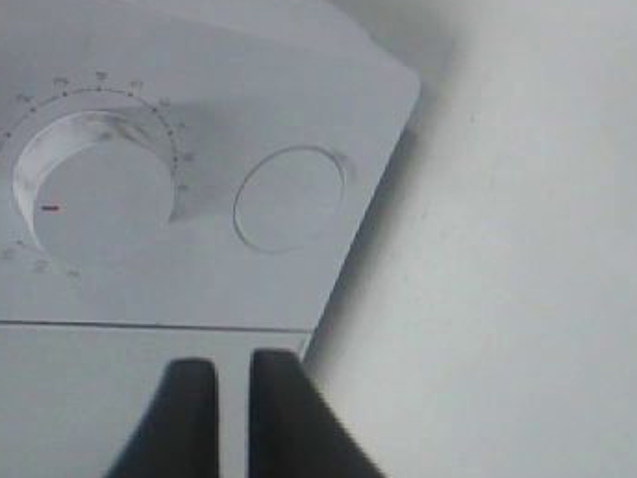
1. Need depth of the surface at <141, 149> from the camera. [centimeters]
Around 21.4 cm.
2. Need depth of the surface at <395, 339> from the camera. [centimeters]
Around 28.3 cm.
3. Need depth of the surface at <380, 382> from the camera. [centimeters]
Around 28.5 cm.
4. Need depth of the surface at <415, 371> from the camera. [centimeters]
Around 27.4 cm.
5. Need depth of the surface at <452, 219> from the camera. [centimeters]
Around 27.1 cm.
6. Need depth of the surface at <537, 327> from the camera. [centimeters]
Around 24.1 cm.
